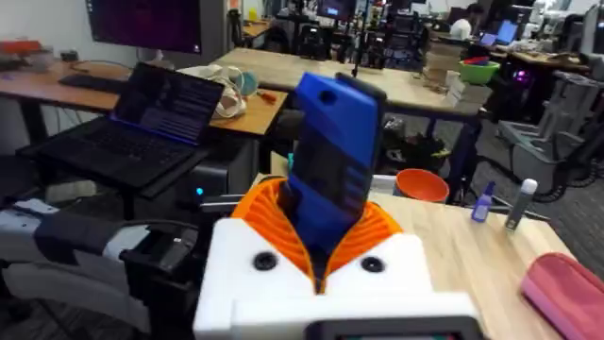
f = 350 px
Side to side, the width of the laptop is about 20.4 centimeters.
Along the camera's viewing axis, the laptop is 99.7 centimeters out.
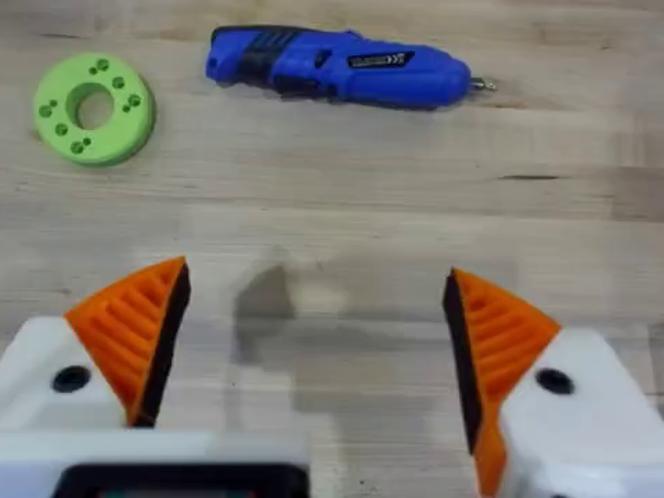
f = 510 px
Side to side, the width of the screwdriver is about 5.2 centimeters.
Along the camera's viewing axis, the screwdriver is 38.4 centimeters out.
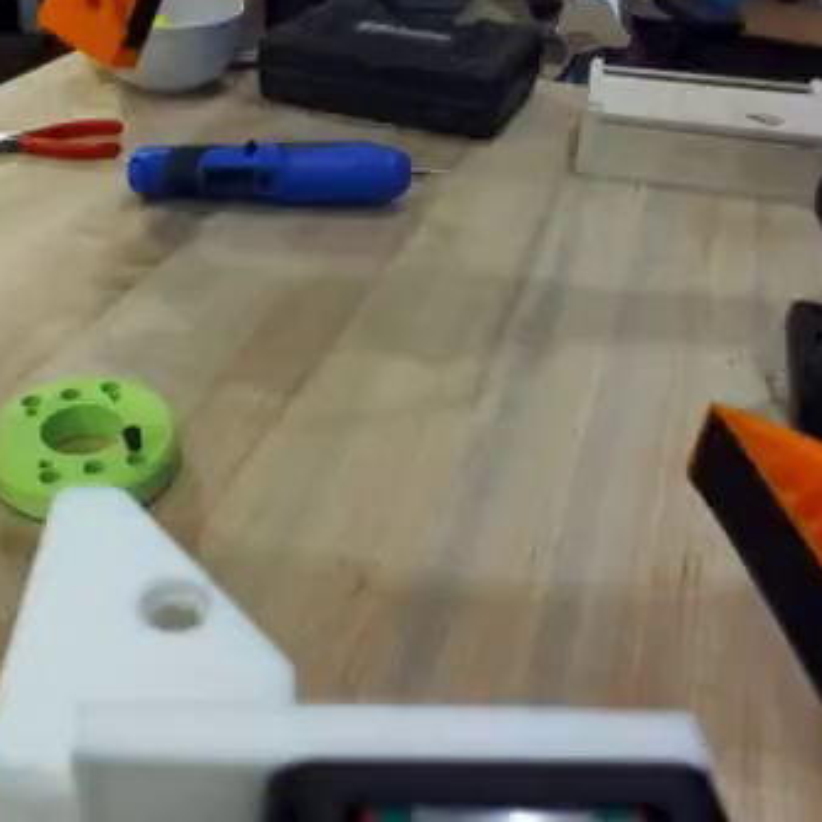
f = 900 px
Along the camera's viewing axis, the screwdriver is 64.1 centimeters out.
